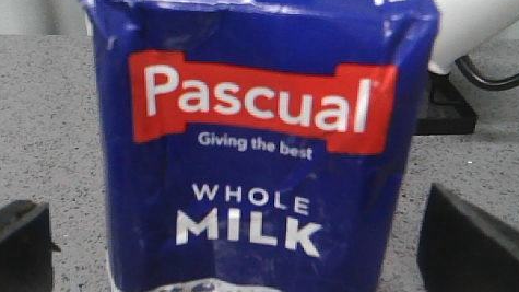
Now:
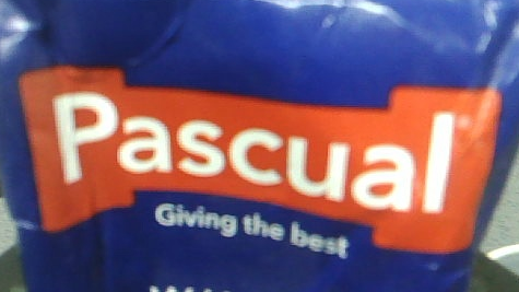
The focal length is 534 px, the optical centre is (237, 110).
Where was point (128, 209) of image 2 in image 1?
moved
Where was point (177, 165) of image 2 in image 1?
moved
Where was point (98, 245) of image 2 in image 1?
moved
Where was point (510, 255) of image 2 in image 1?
out of view
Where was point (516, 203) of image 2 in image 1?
out of view
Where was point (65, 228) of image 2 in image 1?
moved
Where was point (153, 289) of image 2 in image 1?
moved
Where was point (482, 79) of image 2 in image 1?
moved
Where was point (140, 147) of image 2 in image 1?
moved
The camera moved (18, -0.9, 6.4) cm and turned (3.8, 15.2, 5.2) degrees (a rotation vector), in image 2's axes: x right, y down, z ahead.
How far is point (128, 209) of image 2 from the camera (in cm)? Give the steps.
Match in image 1: it moved, so can't triangulate
Depth by eye ≈ 6.4 cm
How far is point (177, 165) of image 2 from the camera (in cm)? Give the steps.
Match in image 1: it moved, so can't triangulate
Depth by eye ≈ 6.1 cm
